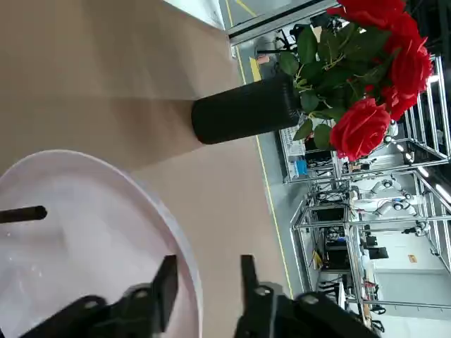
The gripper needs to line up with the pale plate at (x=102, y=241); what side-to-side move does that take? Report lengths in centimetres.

left: 7.8 centimetres

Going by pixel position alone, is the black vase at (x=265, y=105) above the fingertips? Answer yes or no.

yes

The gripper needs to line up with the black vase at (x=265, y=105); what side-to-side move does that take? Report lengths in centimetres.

right: 7.3 centimetres

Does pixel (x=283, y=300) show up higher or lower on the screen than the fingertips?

lower

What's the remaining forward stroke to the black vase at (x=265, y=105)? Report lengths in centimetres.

32.2 centimetres

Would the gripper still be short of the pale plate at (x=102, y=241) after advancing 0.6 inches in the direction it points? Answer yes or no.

yes

